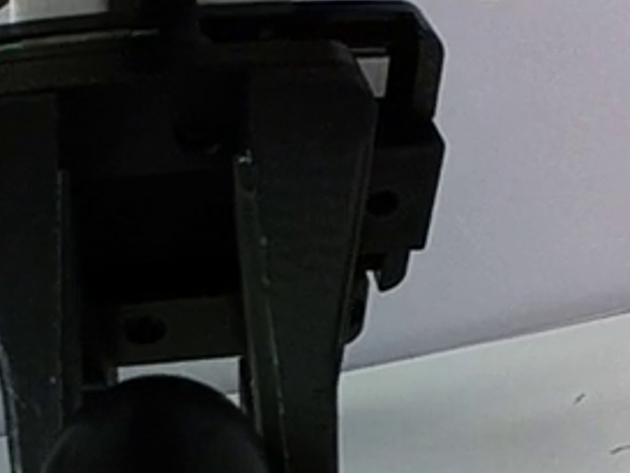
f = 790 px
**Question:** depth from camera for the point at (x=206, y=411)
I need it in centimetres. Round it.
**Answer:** about 8 centimetres

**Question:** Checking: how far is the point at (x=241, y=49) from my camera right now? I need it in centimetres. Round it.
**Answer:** about 13 centimetres

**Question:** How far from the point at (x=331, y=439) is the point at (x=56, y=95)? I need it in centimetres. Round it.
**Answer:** about 6 centimetres

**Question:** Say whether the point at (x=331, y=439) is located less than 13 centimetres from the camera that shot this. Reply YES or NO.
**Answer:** YES

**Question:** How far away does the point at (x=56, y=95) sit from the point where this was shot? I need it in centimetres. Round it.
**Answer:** about 11 centimetres

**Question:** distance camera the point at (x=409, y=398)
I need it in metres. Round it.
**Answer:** about 0.64 metres

